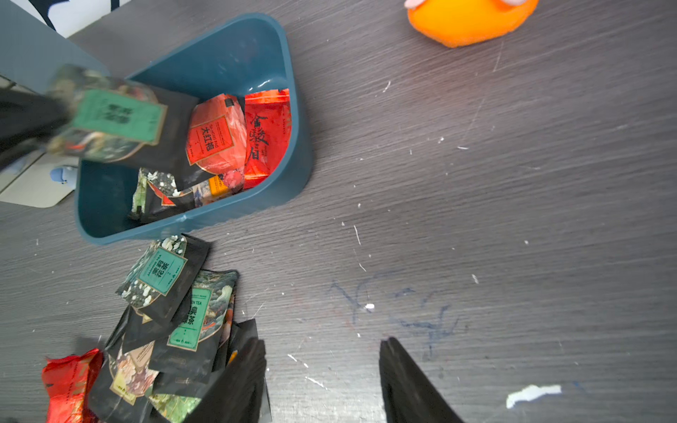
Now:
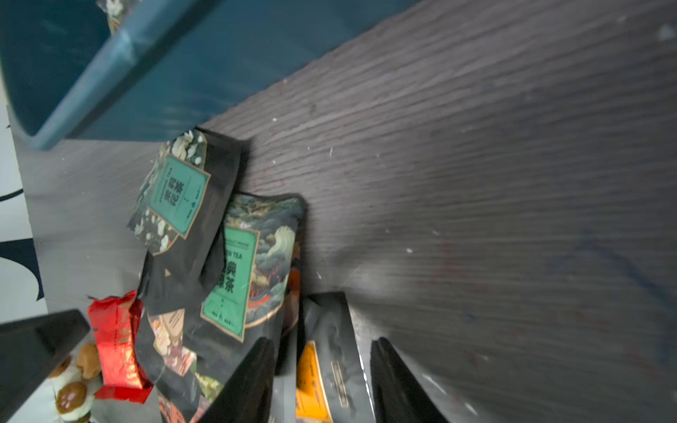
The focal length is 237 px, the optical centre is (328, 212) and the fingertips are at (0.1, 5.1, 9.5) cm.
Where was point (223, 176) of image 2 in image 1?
[195, 260]
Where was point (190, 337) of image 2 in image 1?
[156, 361]
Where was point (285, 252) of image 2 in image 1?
[226, 299]
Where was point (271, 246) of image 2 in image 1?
[219, 296]
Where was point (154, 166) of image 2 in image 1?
[144, 253]
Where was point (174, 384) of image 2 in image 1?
[124, 416]
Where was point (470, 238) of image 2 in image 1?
[303, 286]
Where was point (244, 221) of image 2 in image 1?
[205, 284]
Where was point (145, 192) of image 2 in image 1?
[135, 269]
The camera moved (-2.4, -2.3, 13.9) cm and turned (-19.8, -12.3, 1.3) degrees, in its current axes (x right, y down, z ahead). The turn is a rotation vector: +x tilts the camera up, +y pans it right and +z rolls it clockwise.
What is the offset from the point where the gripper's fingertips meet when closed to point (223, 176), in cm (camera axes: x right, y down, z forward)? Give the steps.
Match in image 1: (195, 260)
Lens distortion: small
Without the rotation = (195, 260) rotated by (19.8, 12.3, -1.3) degrees = (257, 179)
Disparity in x = 257 - 223 = 34 px
Pixels from centre = 257 - 328 = -71 px
Depth = (focal length * move right - pixels from centre * move ahead) / disparity = (237 * (-2.4) - (-71) * 13.9) / 34 = (-568.8 - (-986.9)) / 34 = 418.1 / 34 = 12.3 cm
Right of the camera = (x - centre x) * depth / focal length = (223 - 328) * 12.3 / 237 = -5.4 cm
Down from the camera = (y - centre y) * depth / focal length = (176 - 212) * 12.3 / 237 = -1.9 cm
From the fingertips = (right, down, depth) - fingertips = (-5.4, -1.9, 12.3) - (0.1, 5.1, 9.5) = (-5.5, -7.0, 2.8) cm
Would the fingertips close on that exact spot? no
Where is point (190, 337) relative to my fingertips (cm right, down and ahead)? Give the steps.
Match in image 1: (156, 361)
Lens distortion: small
Without the rotation = (156, 361) rotated by (19.8, 12.3, -1.3) degrees = (242, 257)
Disparity in y = 257 - 337 = -80 px
Pixels from centre = 257 - 212 = 45 px
Depth = (focal length * move down - pixels from centre * move ahead) / disparity = (237 * (-2.3) - 45 * 13.9) / (-80) = (-545.1 - 625.5) / (-80) = -1170.6 / (-80) = 14.6 cm
Right of the camera ≈ -8.5 cm
Down from the camera ≈ 7.2 cm
From the fingertips = (right, down, depth) - fingertips = (-8.5, 7.2, 14.6) - (0.1, 5.1, 9.5) = (-8.6, 2.1, 5.1) cm
Would the fingertips close on that exact spot? no
